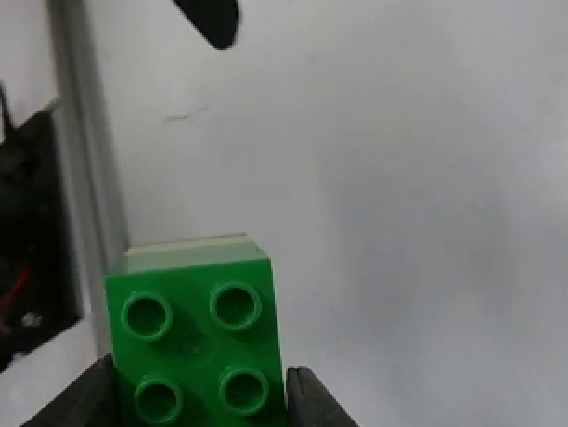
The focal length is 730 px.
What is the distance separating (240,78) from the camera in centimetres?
49.5

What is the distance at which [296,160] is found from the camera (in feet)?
1.464

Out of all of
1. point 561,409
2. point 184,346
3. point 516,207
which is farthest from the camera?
point 516,207

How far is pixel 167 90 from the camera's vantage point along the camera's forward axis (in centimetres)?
53.6

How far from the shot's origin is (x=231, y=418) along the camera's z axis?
134 mm

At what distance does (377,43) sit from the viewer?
0.439m

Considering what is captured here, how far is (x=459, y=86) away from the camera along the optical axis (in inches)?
15.72

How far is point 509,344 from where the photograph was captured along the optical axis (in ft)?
1.117

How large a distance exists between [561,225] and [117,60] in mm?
374

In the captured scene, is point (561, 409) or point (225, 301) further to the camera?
point (561, 409)

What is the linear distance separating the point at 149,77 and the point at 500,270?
1.029 ft

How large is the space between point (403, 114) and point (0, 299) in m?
0.349

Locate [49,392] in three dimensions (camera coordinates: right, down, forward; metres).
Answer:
(-0.170, 0.129, 0.506)

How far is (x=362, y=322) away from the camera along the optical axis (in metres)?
0.387

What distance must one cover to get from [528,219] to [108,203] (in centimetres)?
30.7

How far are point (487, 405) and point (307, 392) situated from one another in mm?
242

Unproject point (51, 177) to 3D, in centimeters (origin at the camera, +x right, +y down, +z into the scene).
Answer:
(-18.6, -2.9, 57.5)

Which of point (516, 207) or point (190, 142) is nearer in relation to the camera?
point (516, 207)

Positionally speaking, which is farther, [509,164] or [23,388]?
[23,388]

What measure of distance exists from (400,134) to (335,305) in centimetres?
10.0

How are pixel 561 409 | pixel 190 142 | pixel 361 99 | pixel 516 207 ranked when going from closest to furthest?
pixel 561 409
pixel 516 207
pixel 361 99
pixel 190 142

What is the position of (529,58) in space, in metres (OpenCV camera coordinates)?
(0.122, -0.077, 0.381)

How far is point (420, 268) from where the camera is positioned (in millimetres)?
378
